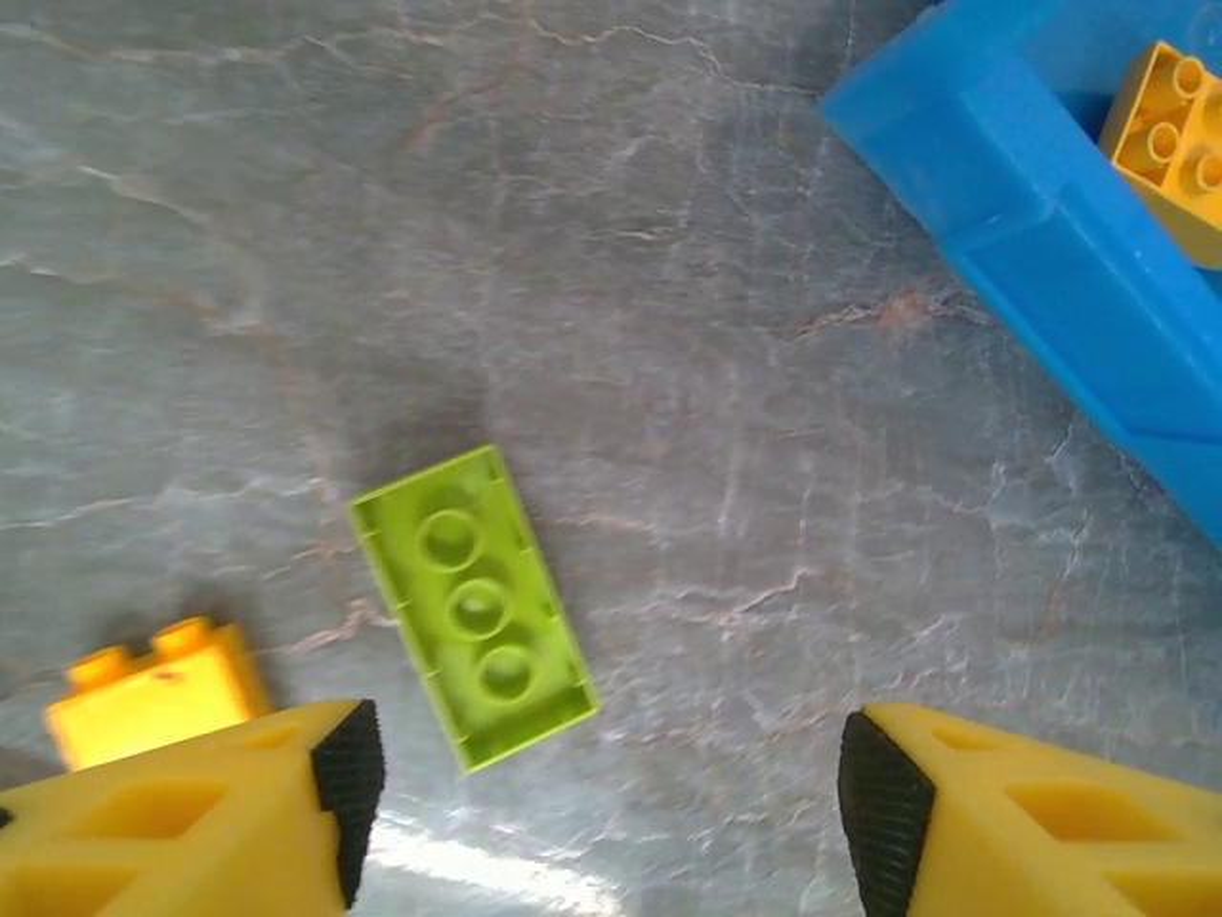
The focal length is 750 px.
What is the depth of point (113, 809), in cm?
6.7
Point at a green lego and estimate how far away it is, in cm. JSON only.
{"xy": [447, 539], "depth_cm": 15.8}
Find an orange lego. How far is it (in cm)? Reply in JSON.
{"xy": [197, 686], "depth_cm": 14.3}
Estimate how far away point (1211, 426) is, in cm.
15.6
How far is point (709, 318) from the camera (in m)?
0.178
